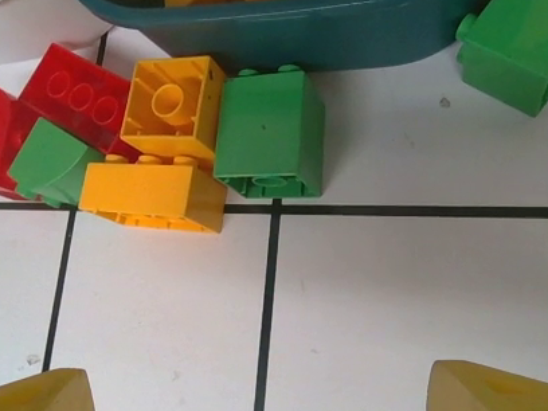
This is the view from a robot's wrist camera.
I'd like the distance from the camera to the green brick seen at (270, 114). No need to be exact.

Roughly 19 cm

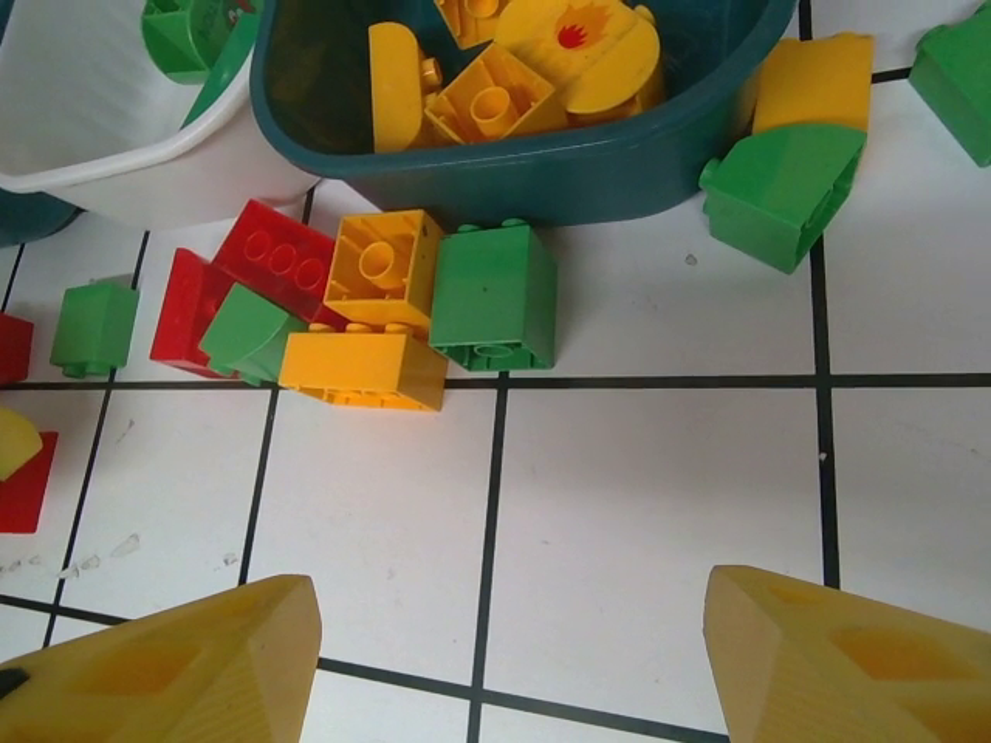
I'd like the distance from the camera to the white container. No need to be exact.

Roughly 30 cm

